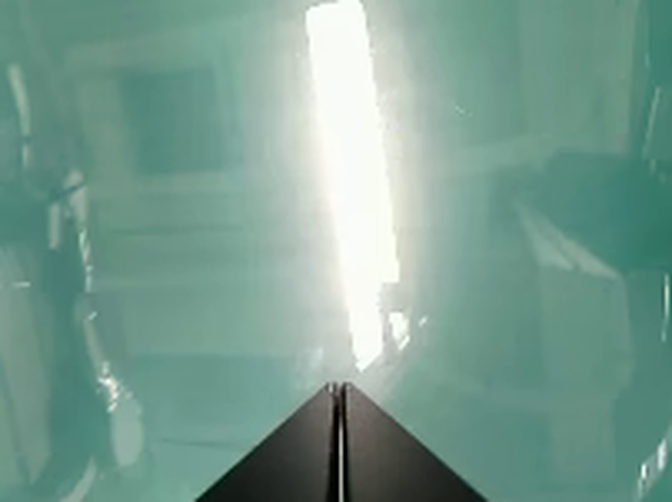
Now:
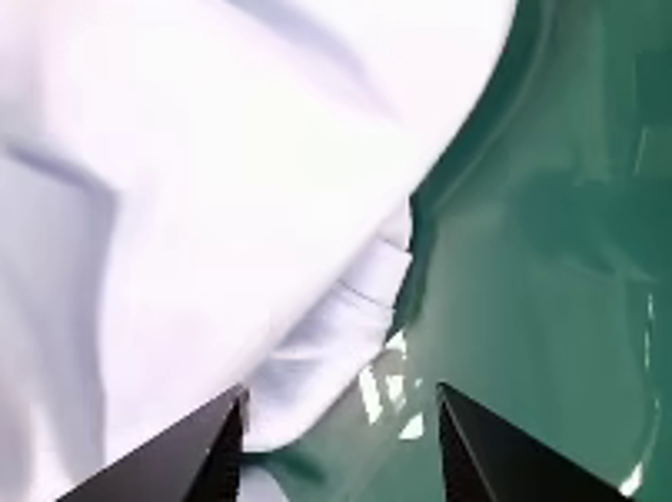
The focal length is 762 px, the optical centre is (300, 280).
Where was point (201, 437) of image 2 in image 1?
on the gripper
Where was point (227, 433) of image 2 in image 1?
on the gripper
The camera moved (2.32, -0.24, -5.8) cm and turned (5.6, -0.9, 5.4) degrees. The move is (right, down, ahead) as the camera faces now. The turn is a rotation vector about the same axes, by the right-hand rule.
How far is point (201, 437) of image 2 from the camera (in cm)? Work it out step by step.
In image 1: it moves with the camera, so can't triangulate
Depth by eye: about 13.6 cm
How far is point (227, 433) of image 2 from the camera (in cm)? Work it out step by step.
In image 1: it moves with the camera, so can't triangulate
Depth by eye: about 14.5 cm
